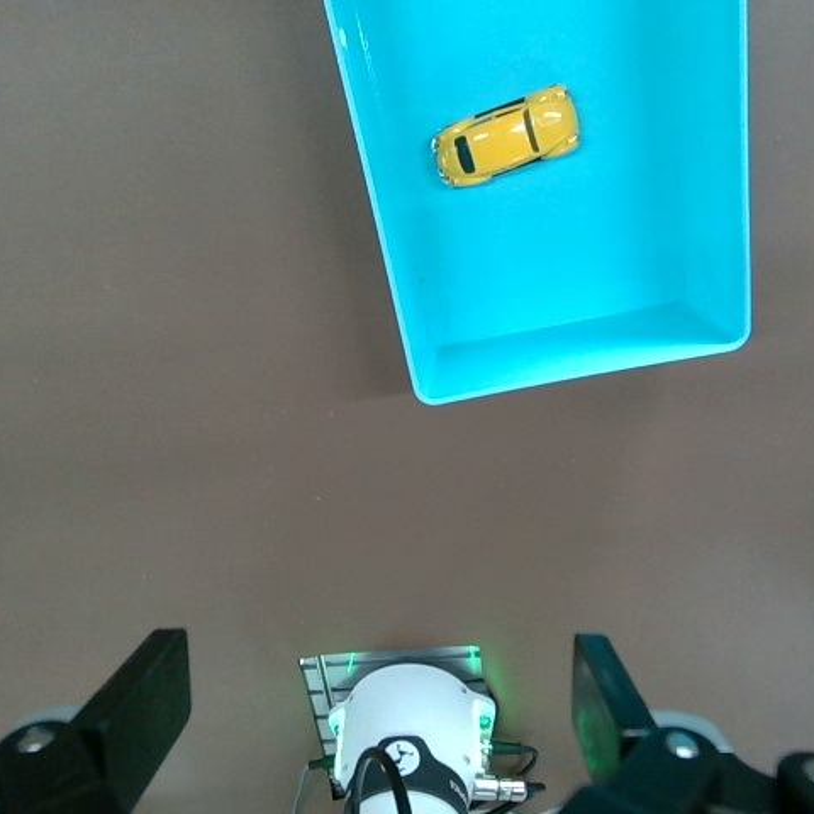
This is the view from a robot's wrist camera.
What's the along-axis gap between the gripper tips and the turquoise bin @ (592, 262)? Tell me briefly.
0.391 metres ahead.
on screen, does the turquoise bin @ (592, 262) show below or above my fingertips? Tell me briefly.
The turquoise bin @ (592, 262) appears above the fingertips in the 2D image.
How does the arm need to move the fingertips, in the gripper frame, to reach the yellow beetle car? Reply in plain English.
0.075 metres right, 0.220 metres up and 0.331 metres forward, relative to the hand.
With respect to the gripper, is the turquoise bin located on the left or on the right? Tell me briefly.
My answer: right.
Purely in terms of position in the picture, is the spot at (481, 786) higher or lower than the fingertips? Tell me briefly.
In the picture, the spot at (481, 786) appears lower than the fingertips.
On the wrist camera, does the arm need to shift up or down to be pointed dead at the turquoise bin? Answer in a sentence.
It's up.
